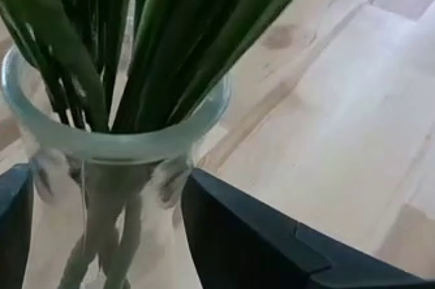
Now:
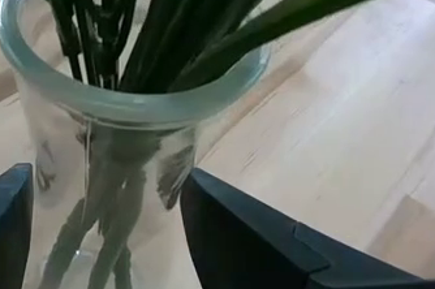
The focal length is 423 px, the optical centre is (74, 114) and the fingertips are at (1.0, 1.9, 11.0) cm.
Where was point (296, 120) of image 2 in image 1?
[293, 140]
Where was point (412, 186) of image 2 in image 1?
[409, 195]
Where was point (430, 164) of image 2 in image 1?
[424, 172]
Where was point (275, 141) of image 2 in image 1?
[275, 161]
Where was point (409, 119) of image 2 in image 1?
[400, 130]
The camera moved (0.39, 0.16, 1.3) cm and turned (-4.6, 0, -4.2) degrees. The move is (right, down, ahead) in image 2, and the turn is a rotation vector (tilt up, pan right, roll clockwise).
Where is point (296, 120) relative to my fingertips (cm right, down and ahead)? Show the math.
Same point in image 1: (293, 140)
Lens distortion: small
With the camera's turn undone = (293, 140) rotated by (4.6, 0, 4.2) degrees = (291, 122)
Disparity in x = 291 − 296 = -5 px, too small to triangulate
Depth by eye ≈ 24.0 cm
Right of the camera = (x − centre x) × depth / focal length = (296 − 74) × 24.0 / 423 = 12.6 cm
Down from the camera = (y − centre y) × depth / focal length = (120 − 114) × 24.0 / 423 = 0.3 cm
From the fingertips = (right, down, depth) − fingertips = (12.6, 0.3, 24.0) − (1.0, 1.9, 11.0) = (11.6, -1.6, 13.0) cm
Is that point where the fingertips would close? no
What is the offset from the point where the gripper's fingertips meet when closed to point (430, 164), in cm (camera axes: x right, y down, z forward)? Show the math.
Same point in image 1: (424, 172)
Lens distortion: small
With the camera's turn undone = (424, 172) rotated by (4.6, 0, 4.2) degrees = (417, 163)
Disparity in x = 417 − 430 = -13 px
Pixels from centre = 417 − 74 = 343 px
Depth = (focal length × move right − pixels from centre × move ahead) / disparity = (423 × 0.39 − 343 × 1.3) / (-13) = (164.97 − 445.9) / (-13) = -280.93 / (-13) = 21.6 cm
Right of the camera ≈ 18.5 cm
Down from the camera ≈ 2.6 cm
From the fingertips = (right, down, depth) − fingertips = (18.5, 2.6, 21.6) − (1.0, 1.9, 11.0) = (17.5, 0.7, 10.6) cm
Is that point where the fingertips would close? no
